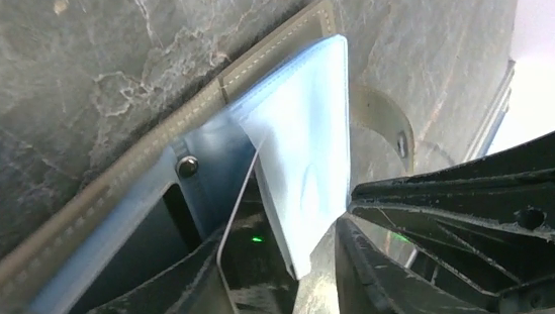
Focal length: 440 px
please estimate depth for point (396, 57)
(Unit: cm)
23.5 centimetres, roughly.
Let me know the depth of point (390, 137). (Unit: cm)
Approximately 25.7 centimetres.
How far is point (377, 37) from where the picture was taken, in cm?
It's about 21.0 centimetres away.
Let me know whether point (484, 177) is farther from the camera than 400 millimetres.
No
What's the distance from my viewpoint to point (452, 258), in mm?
That's 202 millimetres.
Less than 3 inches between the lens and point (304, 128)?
No
